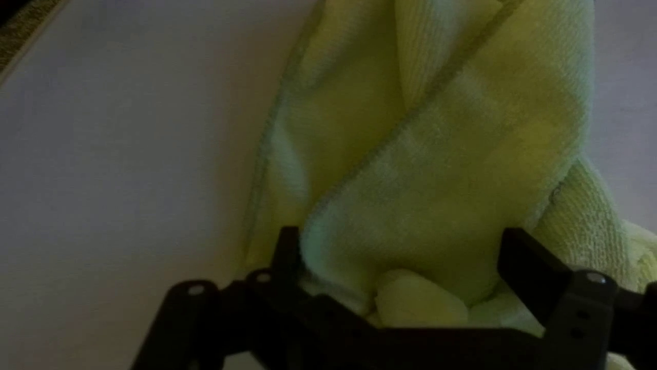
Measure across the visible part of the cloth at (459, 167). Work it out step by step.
Physical span ≈ 14.1 cm
Edge pixels: (256, 167), (592, 167)
Span in the image = 592 - 256 = 336 px
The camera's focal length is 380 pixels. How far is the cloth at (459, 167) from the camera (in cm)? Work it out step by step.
Distance from the camera = focal length * physical span / span in the image = 380 * 14.1 / 336 = 15.9 cm
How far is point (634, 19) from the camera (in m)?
0.20
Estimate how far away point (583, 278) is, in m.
0.12
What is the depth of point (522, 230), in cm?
15.0
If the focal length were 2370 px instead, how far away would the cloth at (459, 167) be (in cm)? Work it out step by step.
Distance from the camera = focal length * physical span / span in the image = 2370 * 14.1 / 336 = 99.5 cm
